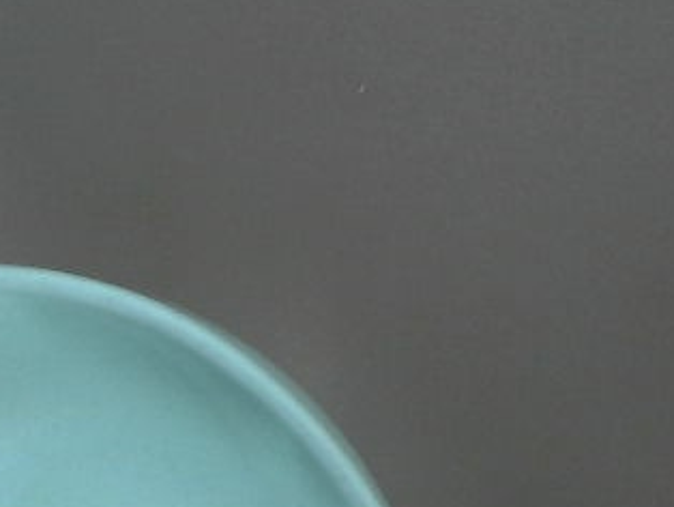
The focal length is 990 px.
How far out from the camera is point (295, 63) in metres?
0.301

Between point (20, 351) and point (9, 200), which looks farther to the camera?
point (9, 200)

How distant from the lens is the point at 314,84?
30.0 cm

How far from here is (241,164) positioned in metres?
0.311

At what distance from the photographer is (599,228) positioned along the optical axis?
281mm

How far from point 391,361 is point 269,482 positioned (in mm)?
108

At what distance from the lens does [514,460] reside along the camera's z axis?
29.7cm

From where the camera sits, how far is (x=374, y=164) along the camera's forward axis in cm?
29.8

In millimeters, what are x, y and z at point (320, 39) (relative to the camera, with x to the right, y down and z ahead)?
(-5, -65, 298)

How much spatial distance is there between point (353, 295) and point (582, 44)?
101 millimetres

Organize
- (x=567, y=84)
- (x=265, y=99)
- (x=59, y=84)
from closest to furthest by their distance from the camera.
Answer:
(x=567, y=84) → (x=265, y=99) → (x=59, y=84)

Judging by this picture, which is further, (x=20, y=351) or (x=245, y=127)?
(x=245, y=127)

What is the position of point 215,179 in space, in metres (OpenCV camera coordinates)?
(-0.038, -0.024, 0.314)

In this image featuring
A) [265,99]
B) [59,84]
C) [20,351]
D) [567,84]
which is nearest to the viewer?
[20,351]

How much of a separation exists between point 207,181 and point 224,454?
132 mm

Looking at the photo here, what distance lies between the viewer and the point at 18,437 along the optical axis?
199mm

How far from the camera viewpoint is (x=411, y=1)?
0.944ft

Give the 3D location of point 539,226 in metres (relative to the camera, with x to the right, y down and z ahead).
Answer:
(0.058, -0.008, 0.286)

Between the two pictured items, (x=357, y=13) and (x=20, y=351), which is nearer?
(x=20, y=351)

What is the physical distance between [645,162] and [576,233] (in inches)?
1.09

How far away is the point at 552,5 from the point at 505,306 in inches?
3.45

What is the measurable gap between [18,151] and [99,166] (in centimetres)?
3.1

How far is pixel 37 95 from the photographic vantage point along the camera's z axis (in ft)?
1.081
